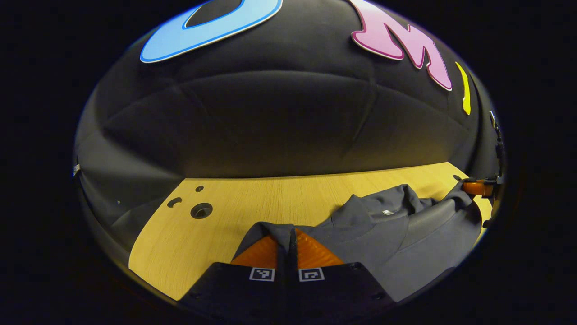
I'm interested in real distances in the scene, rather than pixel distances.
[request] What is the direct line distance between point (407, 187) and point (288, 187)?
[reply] 0.290 m
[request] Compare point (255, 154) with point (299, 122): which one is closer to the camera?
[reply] point (299, 122)
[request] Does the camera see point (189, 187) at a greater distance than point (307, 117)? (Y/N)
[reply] Y
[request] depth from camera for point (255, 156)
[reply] 0.303 m
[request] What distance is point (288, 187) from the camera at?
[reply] 0.325 m
